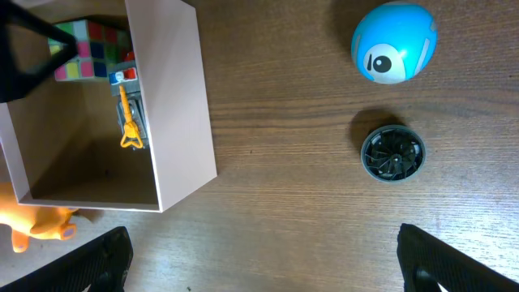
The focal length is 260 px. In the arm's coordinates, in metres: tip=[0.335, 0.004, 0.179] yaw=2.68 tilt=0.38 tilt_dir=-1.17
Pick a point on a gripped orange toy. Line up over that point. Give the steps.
Gripped orange toy: at (38, 222)
Going straight down, the gripper lands at: (311, 147)
Offset right in the picture ≈ -0.344 m
Offset up in the picture ≈ -0.115 m
Picture right, in the arm's axes = (cos(yaw), sin(yaw)) = (cos(2.68), sin(2.68)) = (-0.895, 0.445)
Picture up, in the arm's axes = (-sin(yaw), cos(yaw)) = (-0.445, -0.895)
Move = offset right × picture right + offset up × picture up = -0.344 × (-0.895, 0.445) + (-0.115) × (-0.445, -0.895) = (0.359, -0.050) m
New position = tip + move = (0.335, 0.004) + (0.359, -0.050) = (0.694, -0.046) m
Length of the move = √(0.359² + (-0.050)²) = 0.362 m
Already lined up (within 0.02 m)? 0.362 ≥ 0.02, so no
